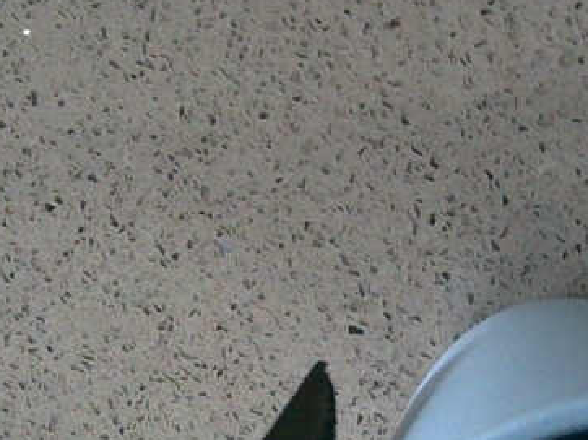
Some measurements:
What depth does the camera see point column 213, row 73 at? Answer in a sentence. The distance between the lens and point column 213, row 73 is 17.1 cm.
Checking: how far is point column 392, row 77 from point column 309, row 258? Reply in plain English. Straight-line distance, point column 392, row 77 to point column 309, row 258: 5.0 cm.
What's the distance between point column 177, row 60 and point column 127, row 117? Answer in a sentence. The distance of point column 177, row 60 from point column 127, row 117 is about 2.1 cm.
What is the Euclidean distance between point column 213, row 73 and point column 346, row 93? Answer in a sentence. The actual distance between point column 213, row 73 and point column 346, row 93 is close to 3.6 cm.
